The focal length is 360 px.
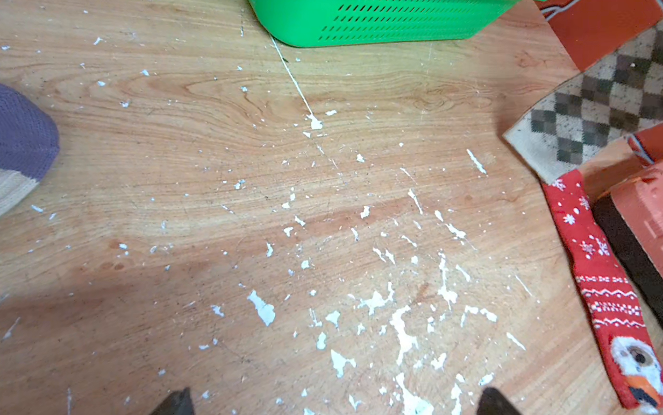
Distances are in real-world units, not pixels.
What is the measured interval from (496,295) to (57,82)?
0.327 metres

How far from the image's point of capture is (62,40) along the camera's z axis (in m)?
0.215

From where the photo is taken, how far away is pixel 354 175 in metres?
0.275

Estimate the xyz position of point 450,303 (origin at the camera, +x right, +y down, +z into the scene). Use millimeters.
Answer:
(87, 65, 265)

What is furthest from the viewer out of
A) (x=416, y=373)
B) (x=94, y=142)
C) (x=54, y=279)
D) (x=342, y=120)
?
(x=342, y=120)

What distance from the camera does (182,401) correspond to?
0.294 ft

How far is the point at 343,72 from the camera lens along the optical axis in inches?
12.60

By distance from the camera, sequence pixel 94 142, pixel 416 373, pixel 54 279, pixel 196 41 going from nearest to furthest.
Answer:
pixel 54 279 → pixel 94 142 → pixel 416 373 → pixel 196 41

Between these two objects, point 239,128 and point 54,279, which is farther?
point 239,128

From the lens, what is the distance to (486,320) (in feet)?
0.900

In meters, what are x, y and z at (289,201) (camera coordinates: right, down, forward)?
(-0.028, -0.004, 0.240)

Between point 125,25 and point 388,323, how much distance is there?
10.00 inches

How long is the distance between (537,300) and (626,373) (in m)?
0.090

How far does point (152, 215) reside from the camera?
0.197m

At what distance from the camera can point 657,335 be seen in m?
0.367

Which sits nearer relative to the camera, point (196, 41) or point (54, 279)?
point (54, 279)

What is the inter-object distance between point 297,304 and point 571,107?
0.309m

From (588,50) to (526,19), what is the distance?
6.18 inches

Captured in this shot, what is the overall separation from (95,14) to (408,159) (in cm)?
24.6

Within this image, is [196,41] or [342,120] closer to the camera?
[196,41]

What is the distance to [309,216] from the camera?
0.242 metres

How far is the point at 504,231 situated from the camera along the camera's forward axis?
328 millimetres

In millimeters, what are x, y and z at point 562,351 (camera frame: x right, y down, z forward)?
(188, 110, 297)
